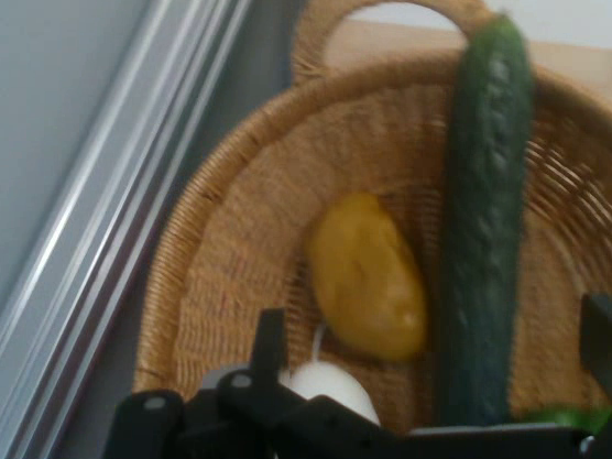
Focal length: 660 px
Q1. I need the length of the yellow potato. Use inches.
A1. approx. 4 in

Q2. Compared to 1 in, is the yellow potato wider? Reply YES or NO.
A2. YES

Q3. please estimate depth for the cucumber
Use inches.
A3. approx. 12 in

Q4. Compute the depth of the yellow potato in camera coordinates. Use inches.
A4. approx. 13 in

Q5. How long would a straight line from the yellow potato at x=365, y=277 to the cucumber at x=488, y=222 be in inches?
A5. approx. 3 in

